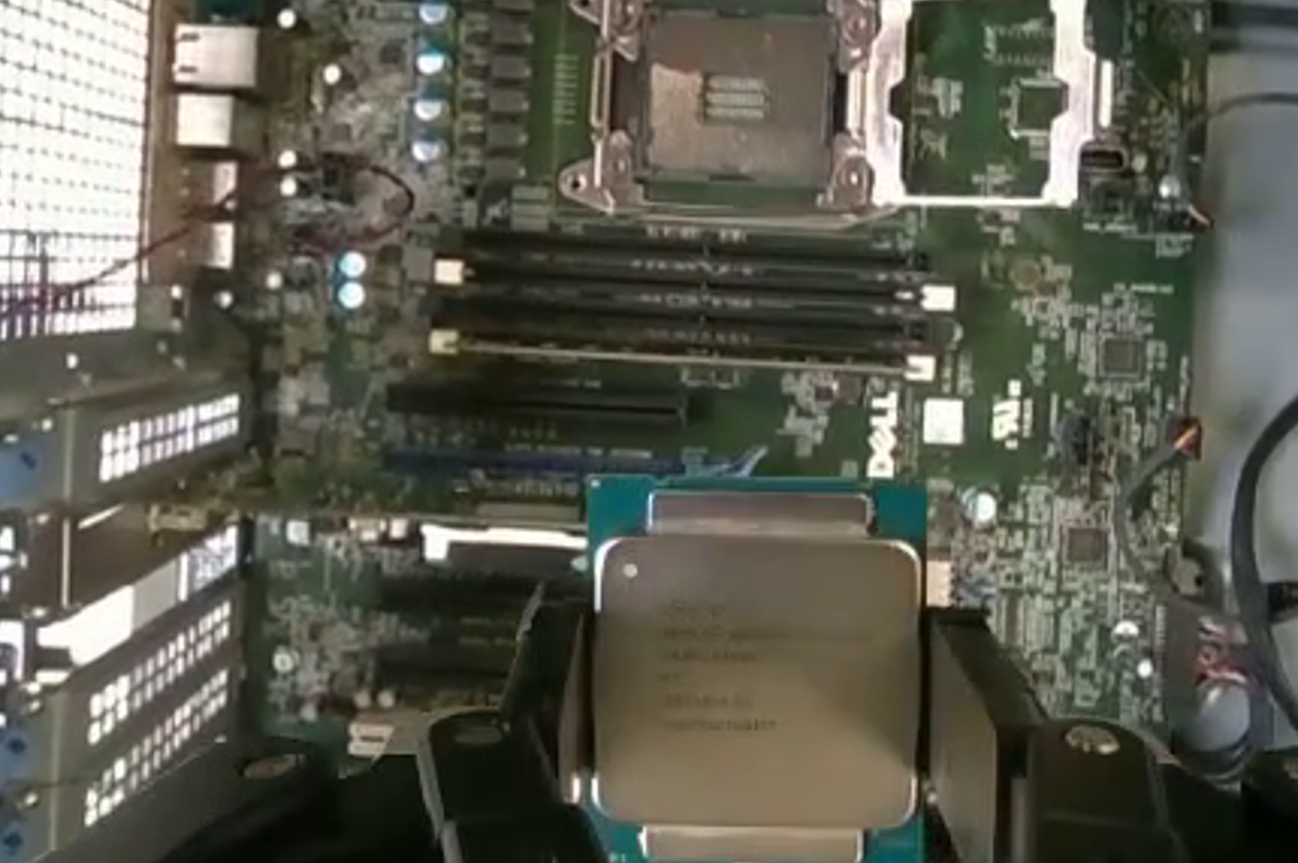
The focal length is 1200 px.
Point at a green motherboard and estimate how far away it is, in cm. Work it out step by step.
Position in the image: (716, 137)
Opposite edges: (242, 260), (1189, 272)
Size in pixels = √((1189 - 242)² + (272 - 260)²) = 947 px
Real size ≈ 28.9 cm
Depth = focal length · real size / size in pixels = 1200 · 28.9 / 947 = 36.6 cm
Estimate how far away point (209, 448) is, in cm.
33.3
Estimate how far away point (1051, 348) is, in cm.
36.4
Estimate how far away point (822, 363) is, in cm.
36.2
